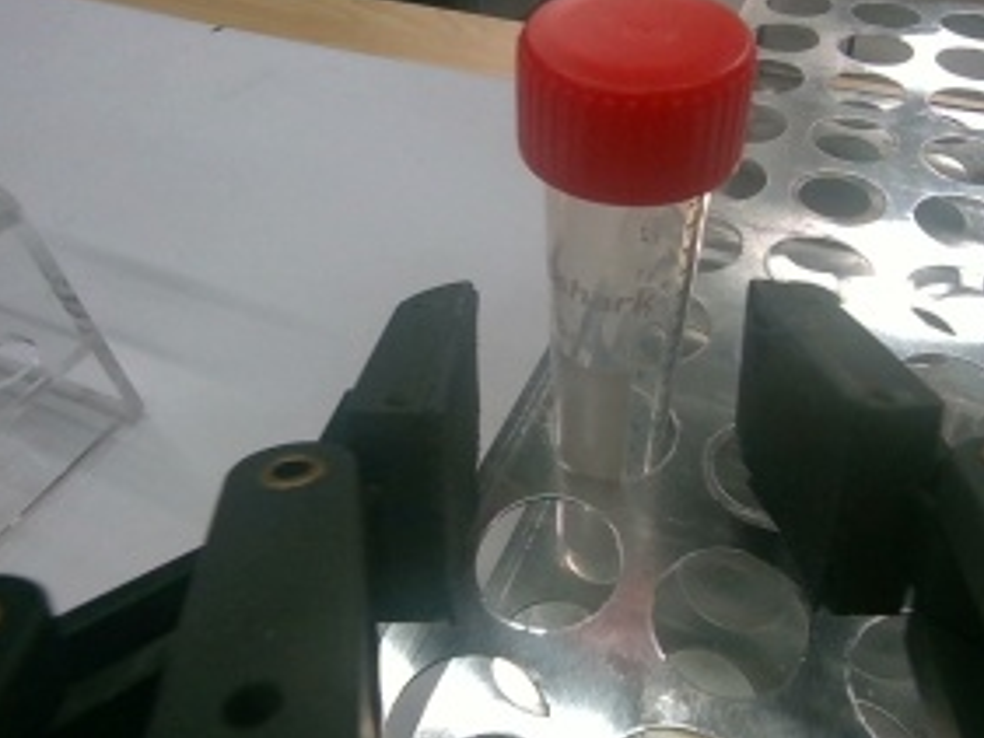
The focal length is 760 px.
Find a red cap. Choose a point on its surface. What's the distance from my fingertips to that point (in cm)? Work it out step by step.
Where the fingertips would meet: at (616, 397), depth: about 11.2 cm
Red cap: at (635, 54), depth: about 6.3 cm
Forward = object depth - fingertip depth = 6.3 - 11.2 = -4.9 cm
Right of the fingertips: about -0.2 cm
Down from the fingertips: about -3.1 cm
Straight-line distance = sqrt(forward^2 + right^2 + down^2) = sqrt((-4.9)^2 + (-0.2)^2 + (-3.1)^2) = 5.8 cm
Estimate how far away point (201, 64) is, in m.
0.35
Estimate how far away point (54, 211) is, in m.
0.27
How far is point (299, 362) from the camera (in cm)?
22.2
